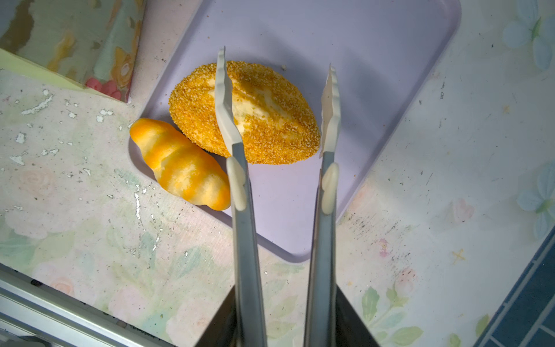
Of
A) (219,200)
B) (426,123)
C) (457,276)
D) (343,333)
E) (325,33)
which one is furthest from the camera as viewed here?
(457,276)

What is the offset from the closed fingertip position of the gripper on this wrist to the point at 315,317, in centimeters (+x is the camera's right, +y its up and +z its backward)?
(1.2, 0.6, 2.6)

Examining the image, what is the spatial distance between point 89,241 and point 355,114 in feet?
1.240

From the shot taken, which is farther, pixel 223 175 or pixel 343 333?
pixel 223 175

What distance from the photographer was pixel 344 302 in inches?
3.10

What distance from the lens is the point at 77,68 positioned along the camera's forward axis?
6.58 inches

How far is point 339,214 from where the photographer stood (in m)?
0.271

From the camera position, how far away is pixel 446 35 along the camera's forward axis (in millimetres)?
258

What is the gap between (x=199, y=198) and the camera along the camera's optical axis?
21.5 centimetres

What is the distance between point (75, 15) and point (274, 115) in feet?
0.550

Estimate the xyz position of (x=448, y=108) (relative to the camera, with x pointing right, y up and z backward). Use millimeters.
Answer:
(231, 97, -273)

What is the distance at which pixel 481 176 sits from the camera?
29.0 centimetres

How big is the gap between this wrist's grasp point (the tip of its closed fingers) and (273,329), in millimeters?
246

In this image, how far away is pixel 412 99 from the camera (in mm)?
262

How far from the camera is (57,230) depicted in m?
0.246

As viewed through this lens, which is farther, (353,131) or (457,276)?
(457,276)

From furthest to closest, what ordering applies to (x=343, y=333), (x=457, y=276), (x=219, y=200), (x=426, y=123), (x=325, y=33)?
(x=457, y=276)
(x=426, y=123)
(x=325, y=33)
(x=219, y=200)
(x=343, y=333)

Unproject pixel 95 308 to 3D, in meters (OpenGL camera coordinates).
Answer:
(-0.254, -0.160, -0.263)

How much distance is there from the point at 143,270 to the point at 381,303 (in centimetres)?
34.6

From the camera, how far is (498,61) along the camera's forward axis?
0.271 meters

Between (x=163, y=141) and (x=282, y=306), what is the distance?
0.256 m

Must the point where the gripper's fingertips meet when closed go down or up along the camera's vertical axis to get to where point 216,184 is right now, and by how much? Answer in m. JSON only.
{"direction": "up", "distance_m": 0.047}

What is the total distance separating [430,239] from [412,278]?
6.2 centimetres

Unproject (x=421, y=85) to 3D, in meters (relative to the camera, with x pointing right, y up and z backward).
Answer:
(0.184, 0.120, -0.259)

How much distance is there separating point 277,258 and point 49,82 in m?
0.296

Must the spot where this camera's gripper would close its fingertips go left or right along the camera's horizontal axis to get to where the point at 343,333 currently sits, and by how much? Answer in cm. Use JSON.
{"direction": "right", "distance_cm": 2.2}
